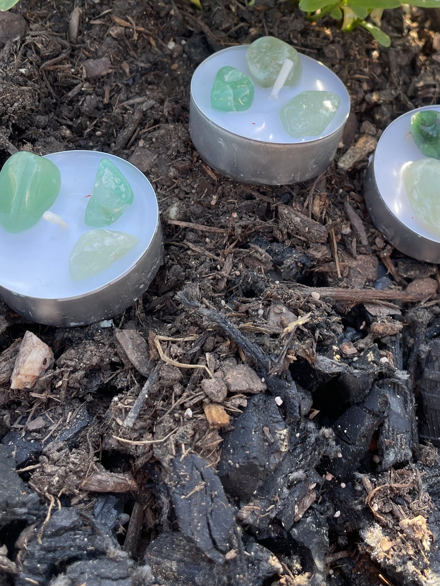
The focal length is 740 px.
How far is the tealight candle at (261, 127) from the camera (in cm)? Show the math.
Opposite edges: (190, 115), (348, 115)
True size ≈ 3.6 cm
Size in the image = 348 - 190 = 158 px
Distance = focal length * true size / size in the image = 740 * 3.6 / 158 = 16.9 cm
